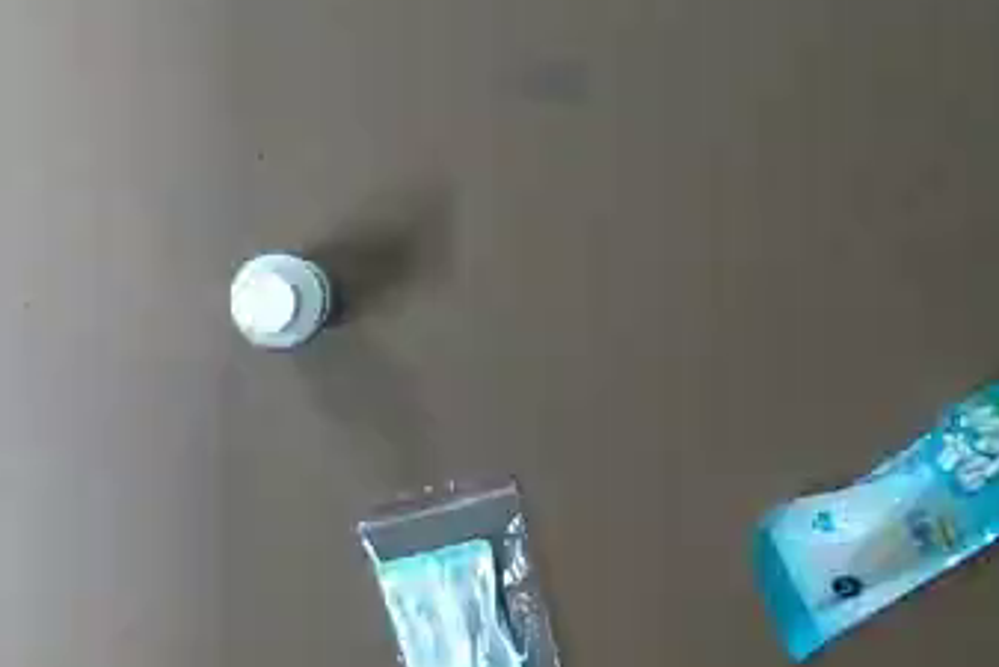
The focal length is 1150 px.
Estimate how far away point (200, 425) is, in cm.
63.7
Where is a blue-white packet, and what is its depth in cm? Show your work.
Position in the image: (840, 552)
Edge pixels: (879, 466), (938, 572)
Apparent size = √((938 − 879)² + (572 − 466)²) = 121 px
Real size ≈ 6.5 cm
Depth = focal length × real size ÷ apparent size = 1150 × 6.5 ÷ 121 = 61.8 cm
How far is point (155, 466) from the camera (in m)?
0.642
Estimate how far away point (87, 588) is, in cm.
65.2
